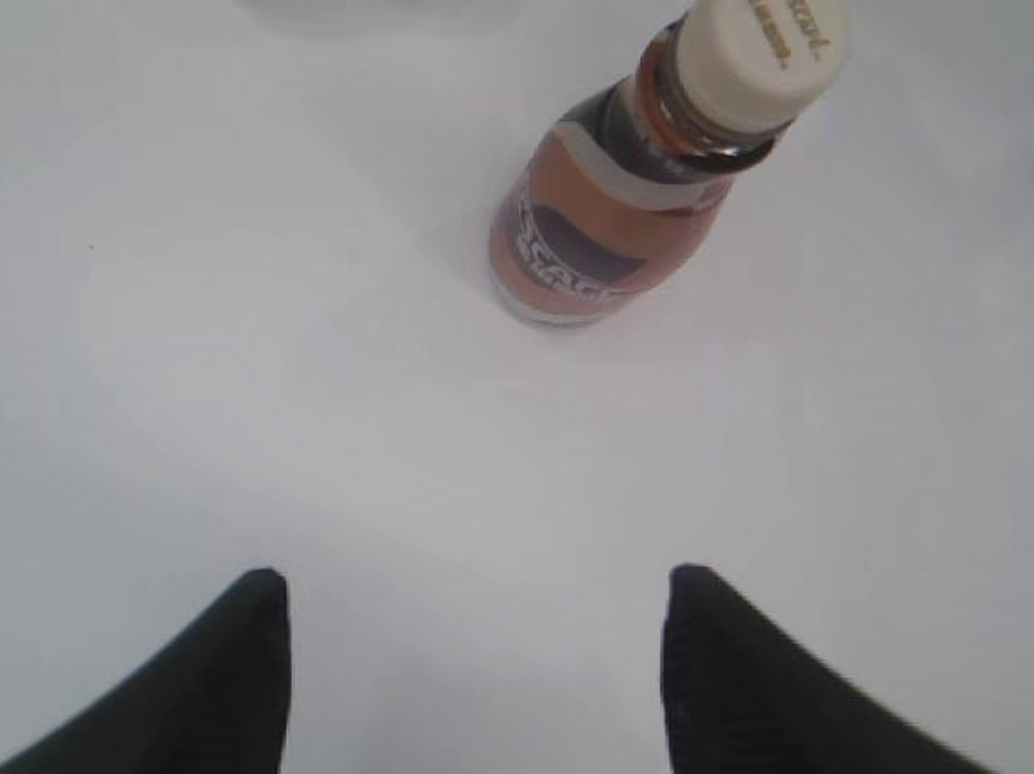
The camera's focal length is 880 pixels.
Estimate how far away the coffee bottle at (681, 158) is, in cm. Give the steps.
Physical size ≈ 4.0 cm
Endpoints: (611, 88), (723, 201)
Apparent size = sqrt((723 - 611)^2 + (201 - 88)^2) = 159 px
Depth = focal length * physical size / apparent size = 880 * 4.0 / 159 = 22.1 cm
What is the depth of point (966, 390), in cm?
35.3
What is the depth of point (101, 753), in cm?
7.6
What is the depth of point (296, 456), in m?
0.302
